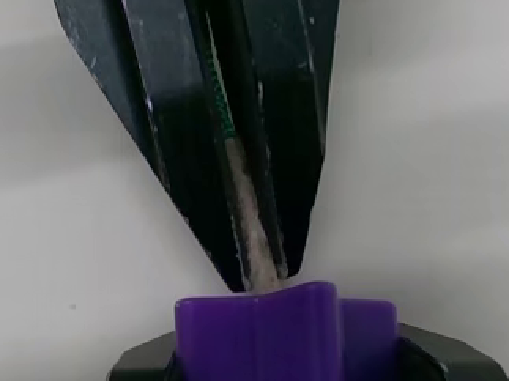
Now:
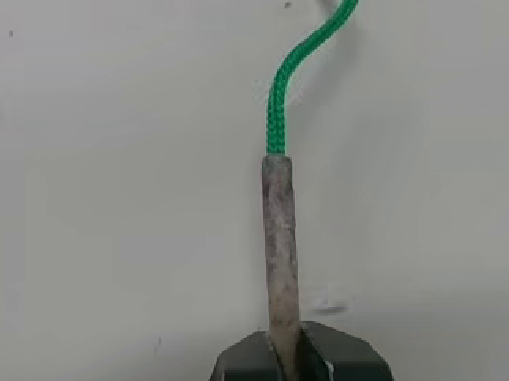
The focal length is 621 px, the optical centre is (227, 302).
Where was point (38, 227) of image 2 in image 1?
out of view
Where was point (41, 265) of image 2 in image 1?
out of view
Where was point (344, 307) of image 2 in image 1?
out of view
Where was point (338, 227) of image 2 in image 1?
hidden
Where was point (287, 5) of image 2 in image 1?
hidden
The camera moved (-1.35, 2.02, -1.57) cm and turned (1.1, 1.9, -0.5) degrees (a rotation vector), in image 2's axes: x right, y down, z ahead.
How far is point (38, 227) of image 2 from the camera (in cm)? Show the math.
Same point in image 1: out of view, so can't triangulate
Depth ≈ 11.6 cm
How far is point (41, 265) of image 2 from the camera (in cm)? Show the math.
Same point in image 1: out of view, so can't triangulate
Depth ≈ 11.5 cm
